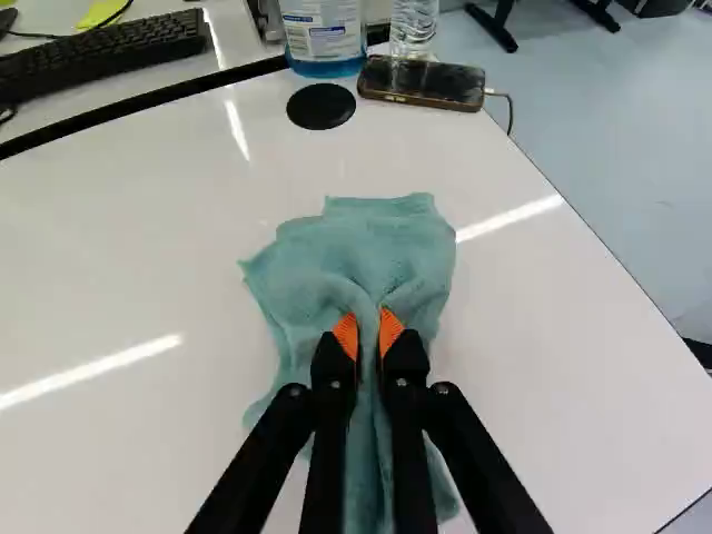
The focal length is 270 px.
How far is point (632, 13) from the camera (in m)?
1.927
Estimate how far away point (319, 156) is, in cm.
31.0
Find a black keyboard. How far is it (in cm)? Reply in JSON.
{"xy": [135, 43], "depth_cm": 35.8}
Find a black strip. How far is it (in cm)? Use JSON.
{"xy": [164, 95], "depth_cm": 35.8}
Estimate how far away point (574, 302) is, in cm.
23.7
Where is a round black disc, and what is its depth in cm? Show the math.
Position in the image: (319, 106)
Edge pixels: (287, 106), (355, 106)
Size in pixels = 355 - 287 = 68 px
Actual size: about 8.8 cm
Depth = focal length * actual size / size in pixels = 270 * 8.8 / 68 = 34.9 cm
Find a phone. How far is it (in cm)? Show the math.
Position in the image: (389, 78)
Edge pixels: (360, 75), (483, 90)
Size in pixels = sqrt((483 - 360)^2 + (90 - 75)^2) = 124 px
Actual size: about 16.0 cm
Depth = focal length * actual size / size in pixels = 270 * 16.0 / 124 = 34.8 cm
